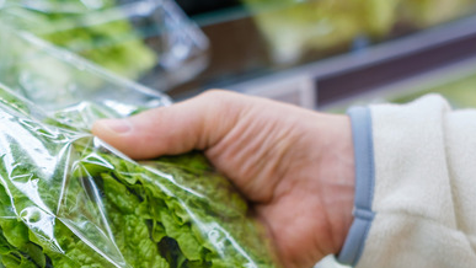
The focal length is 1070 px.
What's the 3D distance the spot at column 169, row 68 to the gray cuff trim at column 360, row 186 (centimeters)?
around 18.6 cm
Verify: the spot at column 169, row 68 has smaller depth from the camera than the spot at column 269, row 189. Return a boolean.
false
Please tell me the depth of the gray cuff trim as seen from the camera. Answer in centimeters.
around 51.5 cm
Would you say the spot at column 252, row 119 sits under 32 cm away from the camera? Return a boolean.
false
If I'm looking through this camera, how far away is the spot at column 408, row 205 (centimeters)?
around 50.4 cm
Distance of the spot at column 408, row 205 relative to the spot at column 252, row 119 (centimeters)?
around 8.4 cm
